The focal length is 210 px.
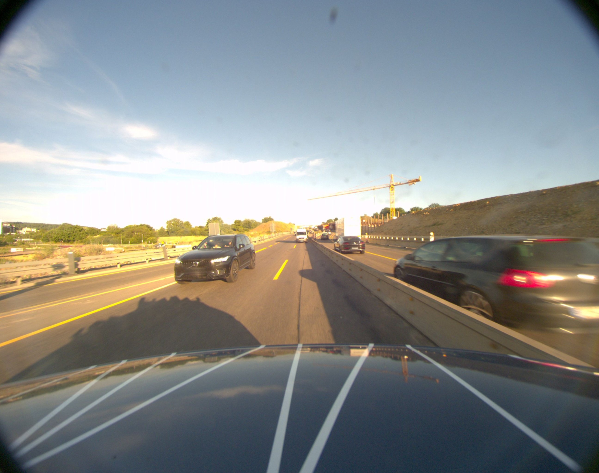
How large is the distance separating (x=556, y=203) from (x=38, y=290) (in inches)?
1243

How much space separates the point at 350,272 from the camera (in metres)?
7.79

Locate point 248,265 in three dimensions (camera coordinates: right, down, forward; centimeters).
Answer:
(-233, 120, 942)

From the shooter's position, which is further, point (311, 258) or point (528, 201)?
point (528, 201)

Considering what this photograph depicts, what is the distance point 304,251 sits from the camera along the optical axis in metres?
20.3

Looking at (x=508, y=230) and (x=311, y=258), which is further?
(x=508, y=230)

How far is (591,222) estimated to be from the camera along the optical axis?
12768mm

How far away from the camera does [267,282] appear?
7770mm

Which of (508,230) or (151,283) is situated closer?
(151,283)

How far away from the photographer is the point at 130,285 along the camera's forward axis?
8.21 meters

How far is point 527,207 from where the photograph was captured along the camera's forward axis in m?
18.3

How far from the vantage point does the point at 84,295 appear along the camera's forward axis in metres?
7.05

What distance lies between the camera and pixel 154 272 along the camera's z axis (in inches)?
452

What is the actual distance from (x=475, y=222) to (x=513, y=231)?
5.27 metres

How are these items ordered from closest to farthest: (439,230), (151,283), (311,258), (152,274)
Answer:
(151,283)
(152,274)
(311,258)
(439,230)

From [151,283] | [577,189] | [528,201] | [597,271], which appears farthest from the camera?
[528,201]

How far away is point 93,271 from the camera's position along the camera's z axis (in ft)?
39.8

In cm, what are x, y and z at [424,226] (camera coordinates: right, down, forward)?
(1740, -178, 2951)

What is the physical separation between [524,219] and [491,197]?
8940mm

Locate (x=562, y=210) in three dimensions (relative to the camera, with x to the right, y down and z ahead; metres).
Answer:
(19.18, -2.10, 15.40)

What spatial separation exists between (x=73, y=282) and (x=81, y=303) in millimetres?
5377

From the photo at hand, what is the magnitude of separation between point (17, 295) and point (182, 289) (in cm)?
605

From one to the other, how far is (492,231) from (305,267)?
18.3 meters
